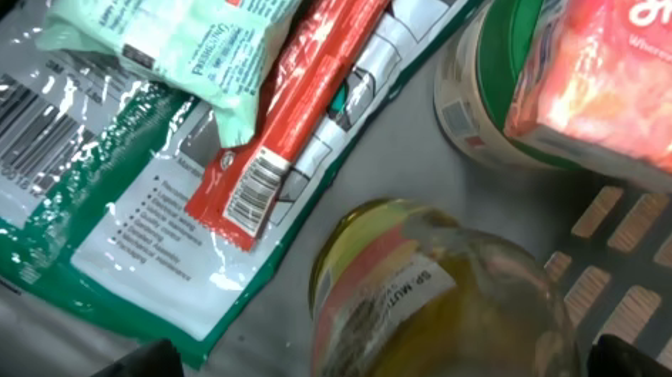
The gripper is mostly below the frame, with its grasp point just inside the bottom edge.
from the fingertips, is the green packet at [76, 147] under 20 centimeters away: Yes.
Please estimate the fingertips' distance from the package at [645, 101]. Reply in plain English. Close to 8 centimeters.
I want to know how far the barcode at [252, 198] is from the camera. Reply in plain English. Maybe 18 centimeters.
